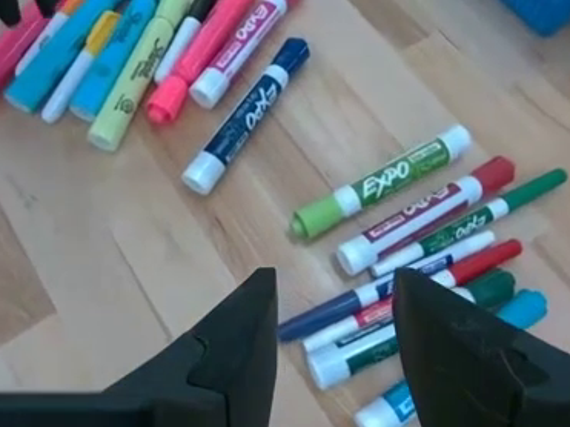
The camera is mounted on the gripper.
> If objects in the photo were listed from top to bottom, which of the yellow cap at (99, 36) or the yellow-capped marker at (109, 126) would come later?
the yellow-capped marker
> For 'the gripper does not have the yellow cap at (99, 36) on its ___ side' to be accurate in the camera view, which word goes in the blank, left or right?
right
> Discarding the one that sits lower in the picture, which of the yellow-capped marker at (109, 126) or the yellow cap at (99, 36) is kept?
the yellow cap
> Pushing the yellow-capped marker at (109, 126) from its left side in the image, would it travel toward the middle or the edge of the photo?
the middle
